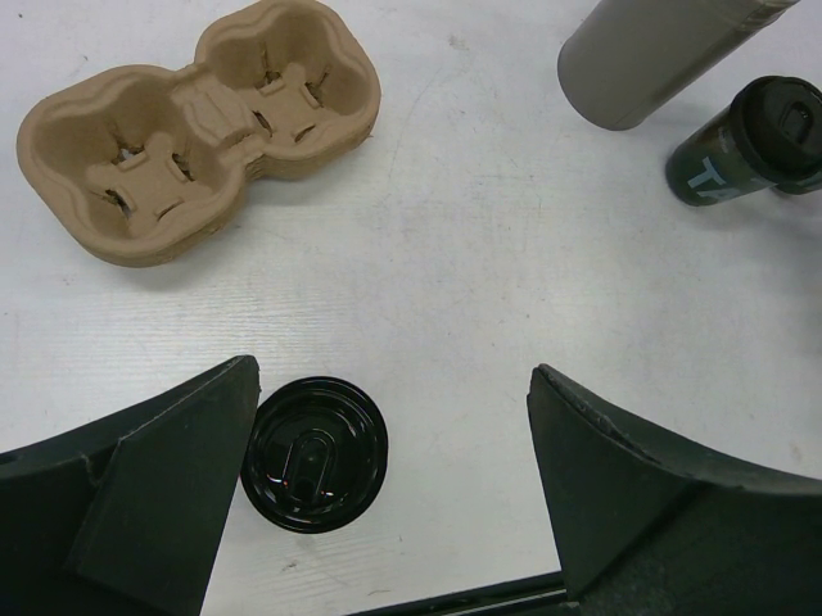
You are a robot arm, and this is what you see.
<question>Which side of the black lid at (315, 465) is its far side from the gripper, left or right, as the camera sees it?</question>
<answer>left</answer>
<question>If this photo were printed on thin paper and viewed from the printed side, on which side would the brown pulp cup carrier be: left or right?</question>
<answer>left</answer>
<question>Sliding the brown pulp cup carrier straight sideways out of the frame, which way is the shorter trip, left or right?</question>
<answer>left</answer>
